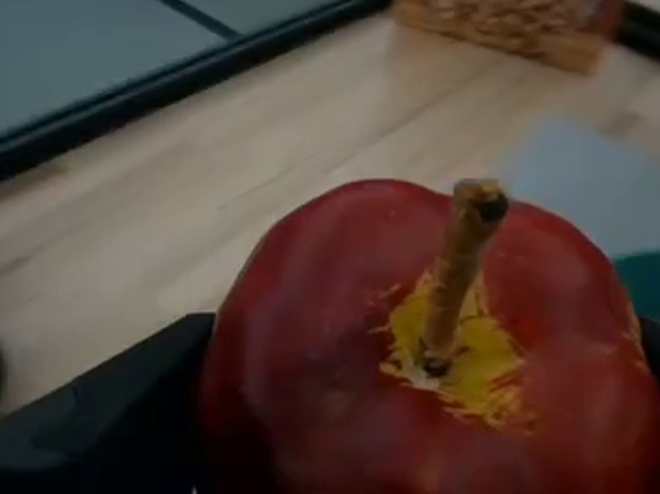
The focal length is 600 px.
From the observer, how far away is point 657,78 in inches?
22.49

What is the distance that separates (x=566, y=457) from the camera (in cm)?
6.8

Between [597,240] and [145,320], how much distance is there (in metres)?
0.29

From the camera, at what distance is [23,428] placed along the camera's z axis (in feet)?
0.22

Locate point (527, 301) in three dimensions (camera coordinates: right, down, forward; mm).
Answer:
(26, 7, 79)

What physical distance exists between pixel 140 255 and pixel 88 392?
27.7 cm

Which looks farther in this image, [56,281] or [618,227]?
[618,227]

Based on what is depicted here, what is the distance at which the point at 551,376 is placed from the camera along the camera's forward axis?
73mm

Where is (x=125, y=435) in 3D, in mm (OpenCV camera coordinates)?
(-24, 22, 72)

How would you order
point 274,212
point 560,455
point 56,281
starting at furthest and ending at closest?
point 274,212, point 56,281, point 560,455

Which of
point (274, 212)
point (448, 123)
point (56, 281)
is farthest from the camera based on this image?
point (448, 123)

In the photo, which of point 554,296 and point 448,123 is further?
point 448,123

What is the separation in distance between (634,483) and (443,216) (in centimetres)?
4.3

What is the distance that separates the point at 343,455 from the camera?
70mm

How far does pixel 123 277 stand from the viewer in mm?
329

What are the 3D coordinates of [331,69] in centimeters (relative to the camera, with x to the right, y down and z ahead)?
(0.2, -15.2, 51.5)

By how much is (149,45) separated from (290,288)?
8.045ft

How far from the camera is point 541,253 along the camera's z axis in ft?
0.28

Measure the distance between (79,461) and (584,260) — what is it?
0.07 meters

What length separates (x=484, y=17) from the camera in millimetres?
543

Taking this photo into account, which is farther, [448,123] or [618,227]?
[448,123]

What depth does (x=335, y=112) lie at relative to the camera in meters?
0.47
